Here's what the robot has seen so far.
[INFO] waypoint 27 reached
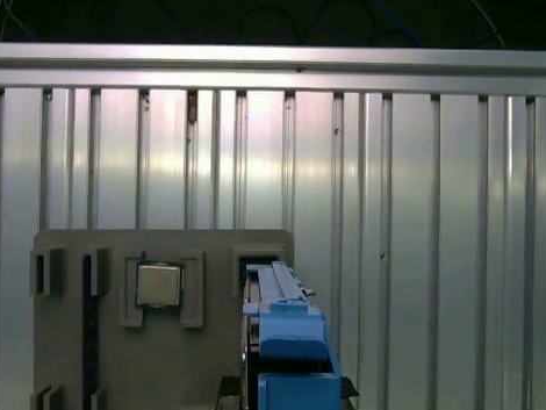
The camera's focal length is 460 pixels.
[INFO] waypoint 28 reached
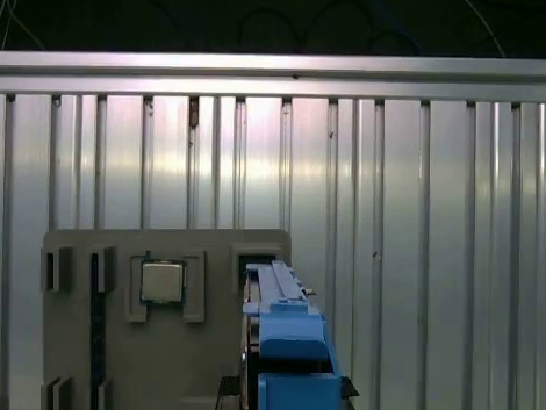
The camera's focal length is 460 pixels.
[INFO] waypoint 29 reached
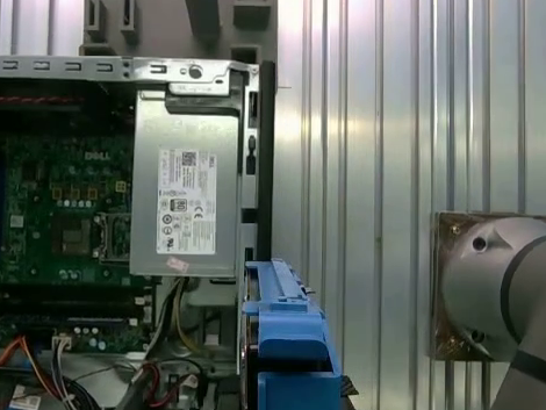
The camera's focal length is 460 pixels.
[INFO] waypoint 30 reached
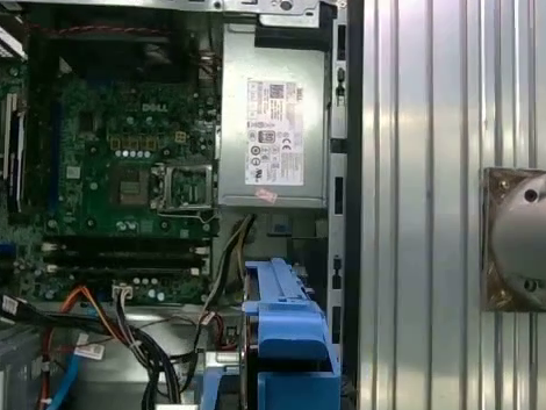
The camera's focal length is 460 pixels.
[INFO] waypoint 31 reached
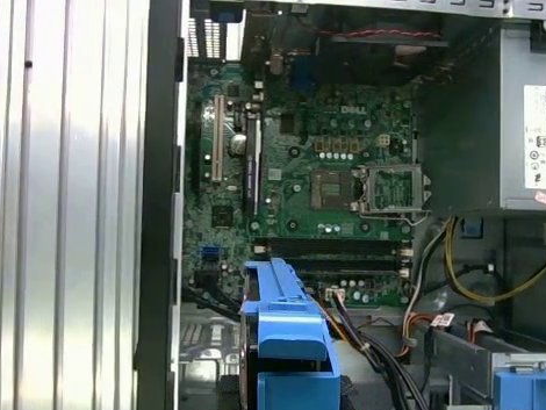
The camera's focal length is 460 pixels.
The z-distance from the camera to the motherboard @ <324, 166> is 47.9 centimeters.
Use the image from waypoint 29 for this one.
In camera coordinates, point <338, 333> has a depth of 49.7 centimeters.
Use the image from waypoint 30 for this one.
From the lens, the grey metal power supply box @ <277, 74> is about 34.6 centimeters away.
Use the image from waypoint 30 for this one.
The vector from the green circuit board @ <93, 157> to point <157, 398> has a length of 24.6 centimeters.
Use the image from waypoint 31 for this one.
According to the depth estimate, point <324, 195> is 47.6 centimeters from the camera.
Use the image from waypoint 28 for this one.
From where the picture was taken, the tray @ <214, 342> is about 37.9 centimeters away.
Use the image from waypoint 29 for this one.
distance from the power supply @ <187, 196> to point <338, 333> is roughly 25.6 centimeters
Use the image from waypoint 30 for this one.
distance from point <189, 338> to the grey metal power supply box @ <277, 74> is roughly 28.5 centimeters
